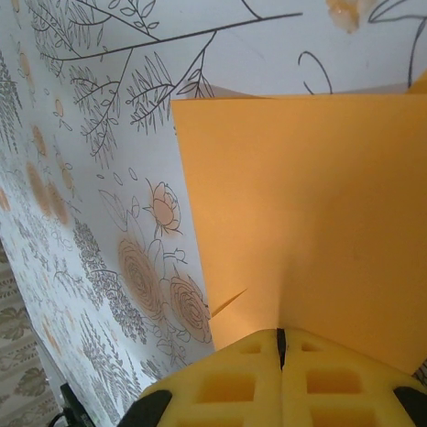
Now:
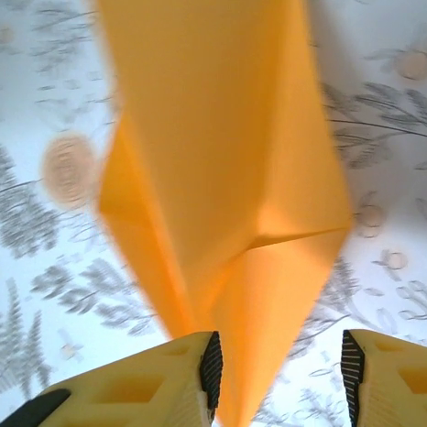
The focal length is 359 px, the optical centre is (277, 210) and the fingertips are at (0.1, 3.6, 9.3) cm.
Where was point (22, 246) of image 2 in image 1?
[126, 328]
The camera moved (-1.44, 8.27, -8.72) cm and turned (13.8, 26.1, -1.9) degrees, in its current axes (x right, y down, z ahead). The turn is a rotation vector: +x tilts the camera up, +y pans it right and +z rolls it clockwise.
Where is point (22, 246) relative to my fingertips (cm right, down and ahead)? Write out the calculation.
In image 1: (126, 328)
Lens distortion: small
Without the rotation = (126, 328) rotated by (-13.8, -26.1, 1.9) degrees = (-199, 508)
Parallax in y = 508 - 246 = 262 px
Pixels from centre = 508 - 210 = 298 px
Depth = (focal length × move down - pixels from centre × move ahead) / parallax = (359 × 8.27 - 298 × (-8.72)) / 262 = (2968.93 - (-2598.56)) / 262 = 5567.49 / 262 = 21.2 cm
Right of the camera ≈ -15.3 cm
Down from the camera ≈ 2.1 cm
Offset = (right, down, depth) - fingertips = (-15.3, 2.1, 21.2) - (0.1, 3.6, 9.3) = (-15.4, -1.5, 11.9) cm
Between the fingers? no
